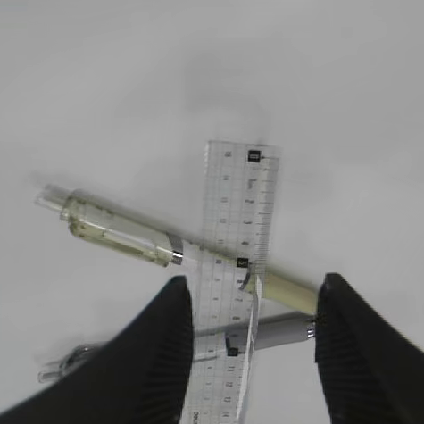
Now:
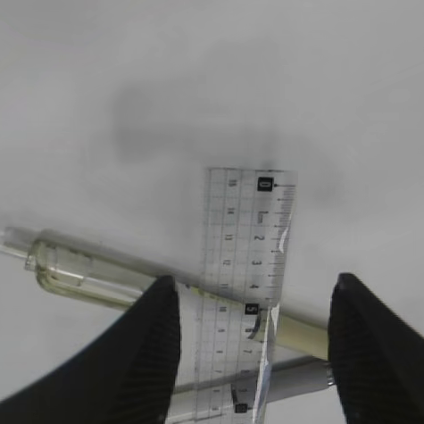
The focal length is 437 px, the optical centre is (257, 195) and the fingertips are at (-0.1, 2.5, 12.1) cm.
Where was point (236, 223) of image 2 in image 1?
[231, 188]
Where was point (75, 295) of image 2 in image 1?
[98, 243]
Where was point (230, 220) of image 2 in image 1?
[226, 185]
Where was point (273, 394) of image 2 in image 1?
[261, 342]
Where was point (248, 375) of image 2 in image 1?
[239, 321]
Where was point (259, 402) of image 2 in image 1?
[249, 352]
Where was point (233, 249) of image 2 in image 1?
[228, 210]
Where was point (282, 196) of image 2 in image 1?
[268, 167]
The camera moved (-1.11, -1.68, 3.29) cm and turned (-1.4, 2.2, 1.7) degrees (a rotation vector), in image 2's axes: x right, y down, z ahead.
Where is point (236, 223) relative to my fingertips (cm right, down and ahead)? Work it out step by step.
Match in image 1: (231, 188)
Lens distortion: small
Without the rotation = (231, 188) rotated by (1.4, -2.2, -1.7) degrees = (214, 178)
Shift in y = 178 - 223 = -45 px
Pixels from centre = 178 - 195 = -17 px
Depth = (focal length * move down - pixels from centre * move ahead) / shift = (437 * (-1.68) - (-17) * 3.29) / (-45) = (-734.16 - (-55.93)) / (-45) = -678.23 / (-45) = 15.1 cm
Right of the camera = (x - centre x) * depth / focal length = (236 - 257) * 15.1 / 437 = -0.7 cm
Down from the camera = (y - centre y) * depth / focal length = (223 - 195) * 15.1 / 437 = 1.0 cm
From the fingertips = (right, down, depth) - fingertips = (-0.7, 1.0, 15.1) - (-0.1, 2.5, 12.1) = (-0.6, -1.5, 3.0) cm
Between the fingers? no
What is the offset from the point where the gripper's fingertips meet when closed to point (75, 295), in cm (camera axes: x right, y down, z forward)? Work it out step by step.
Match in image 1: (98, 243)
Lens distortion: small
Without the rotation = (98, 243) rotated by (1.4, -2.2, -1.7) degrees = (81, 238)
Shift in y = 238 - 295 = -57 px
Pixels from centre = 238 - 195 = 43 px
Depth = (focal length * move down - pixels from centre * move ahead) / shift = (437 * (-1.68) - 43 * 3.29) / (-57) = (-734.16 - 141.47) / (-57) = -875.63 / (-57) = 15.4 cm
Right of the camera = (x - centre x) * depth / focal length = (75 - 257) * 15.4 / 437 = -6.4 cm
Down from the camera = (y - centre y) * depth / focal length = (295 - 195) * 15.4 / 437 = 3.5 cm
From the fingertips = (right, down, depth) - fingertips = (-6.4, 3.5, 15.4) - (-0.1, 2.5, 12.1) = (-6.3, 1.0, 3.3) cm
Between the fingers? no
